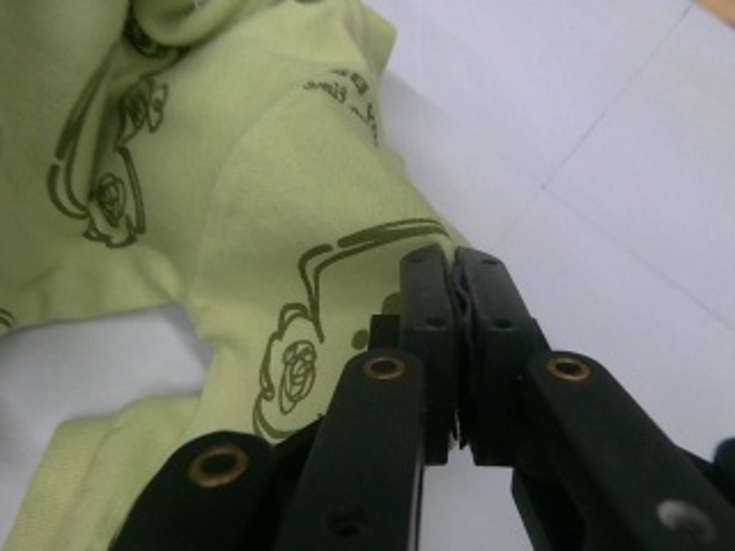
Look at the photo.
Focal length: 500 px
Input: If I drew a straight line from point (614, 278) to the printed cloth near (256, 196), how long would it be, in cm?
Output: Close to 14.0 cm.
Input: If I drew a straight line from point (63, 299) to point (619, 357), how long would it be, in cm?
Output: Close to 19.1 cm.
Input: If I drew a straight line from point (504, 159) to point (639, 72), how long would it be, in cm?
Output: Close to 8.8 cm.
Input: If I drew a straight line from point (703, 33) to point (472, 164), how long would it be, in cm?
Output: Close to 15.1 cm.
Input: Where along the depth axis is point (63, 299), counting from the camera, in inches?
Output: It's 6.7 in away.
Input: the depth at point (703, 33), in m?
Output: I'd say 0.235 m.
